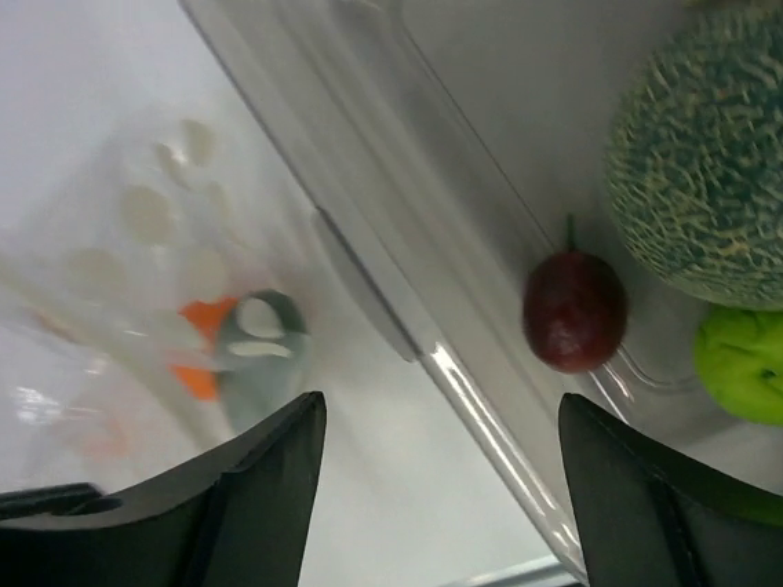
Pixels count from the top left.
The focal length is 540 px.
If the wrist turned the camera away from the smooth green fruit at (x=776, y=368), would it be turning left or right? left
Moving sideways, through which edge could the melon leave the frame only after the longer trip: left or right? left
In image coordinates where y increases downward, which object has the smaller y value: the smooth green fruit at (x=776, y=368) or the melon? the melon
